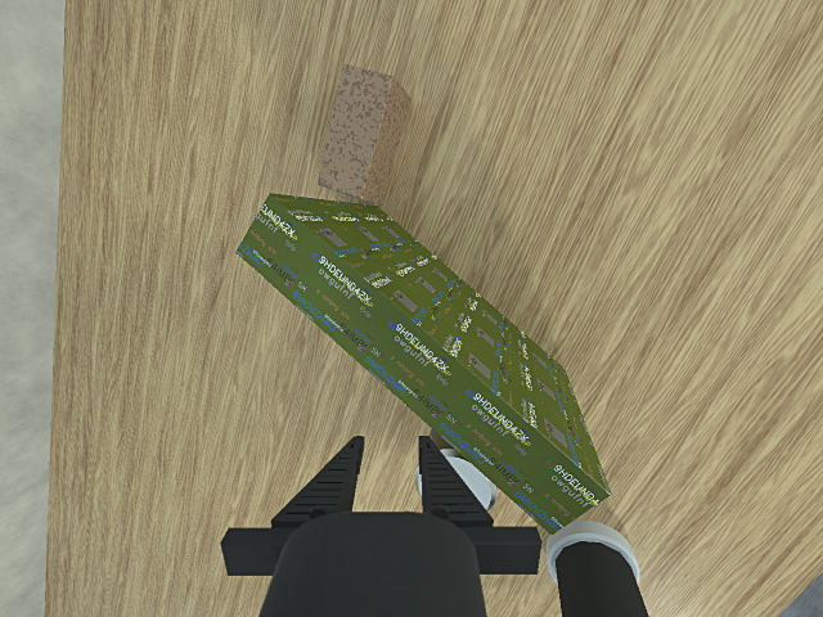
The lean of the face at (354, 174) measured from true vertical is 90 degrees.
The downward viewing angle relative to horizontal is 70 degrees.
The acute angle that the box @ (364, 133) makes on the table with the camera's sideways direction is 72 degrees.
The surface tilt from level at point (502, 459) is 0 degrees.
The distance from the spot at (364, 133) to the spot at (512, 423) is 10 inches.
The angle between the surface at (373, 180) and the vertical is 1 degree.
